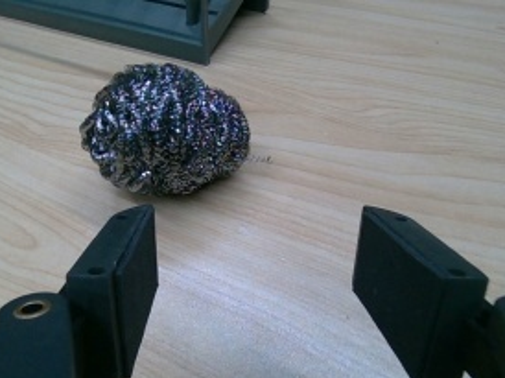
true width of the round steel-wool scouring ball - 7 cm
